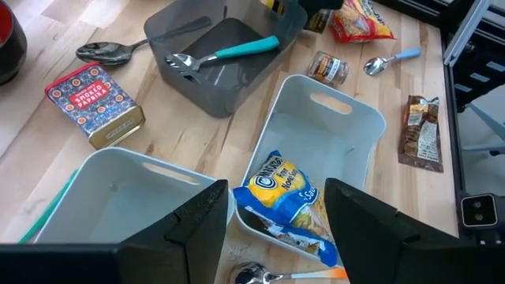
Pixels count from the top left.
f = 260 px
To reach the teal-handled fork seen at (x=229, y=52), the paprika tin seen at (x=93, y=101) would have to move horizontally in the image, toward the right.
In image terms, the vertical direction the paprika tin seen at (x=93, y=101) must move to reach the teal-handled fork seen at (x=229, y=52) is up.
